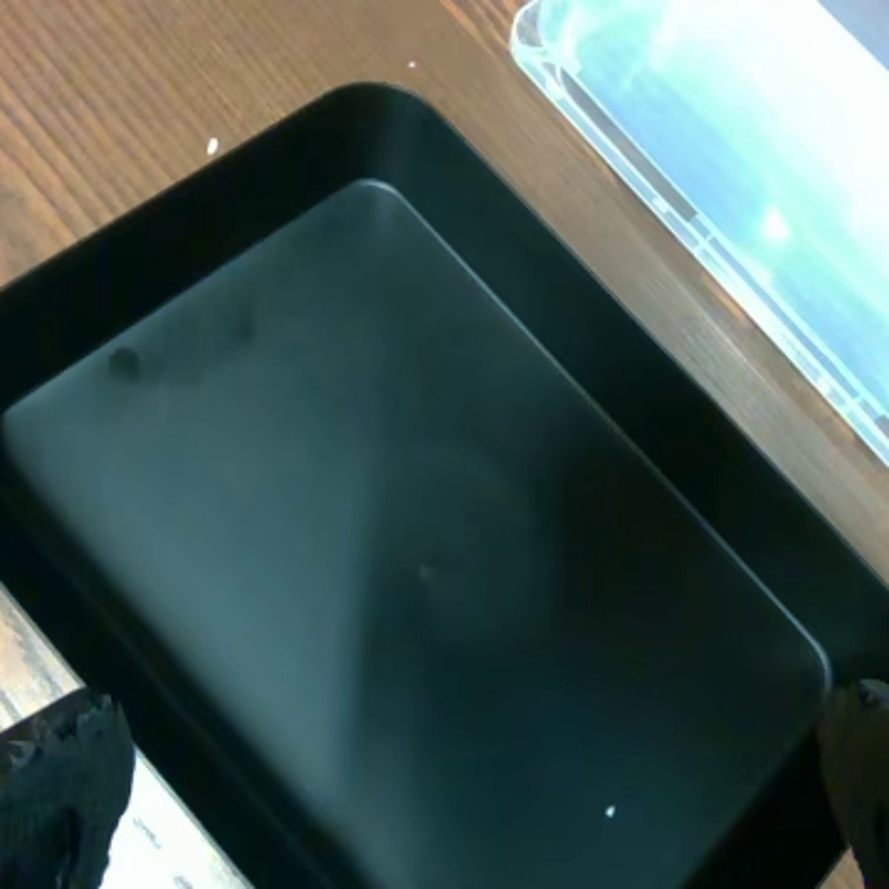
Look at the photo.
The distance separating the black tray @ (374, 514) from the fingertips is 16.6 cm.
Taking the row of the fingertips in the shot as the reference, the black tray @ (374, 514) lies above it.
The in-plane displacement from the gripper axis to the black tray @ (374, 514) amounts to 3.0 cm left and 6.1 cm down.
